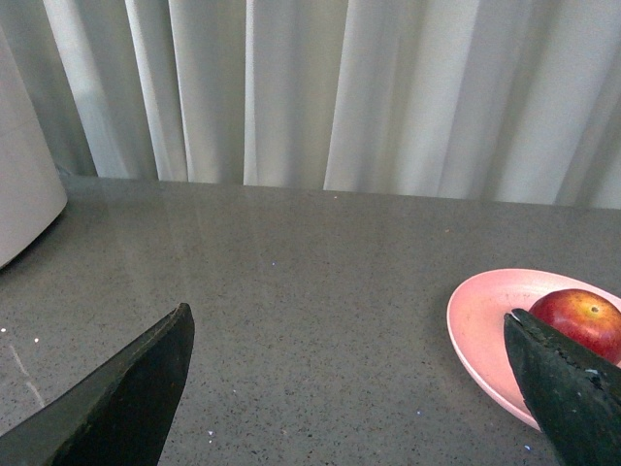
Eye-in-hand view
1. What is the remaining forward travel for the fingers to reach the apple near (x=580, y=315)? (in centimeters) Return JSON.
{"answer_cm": 18.5}
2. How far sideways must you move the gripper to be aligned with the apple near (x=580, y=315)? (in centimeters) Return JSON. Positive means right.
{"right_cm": 23.4}
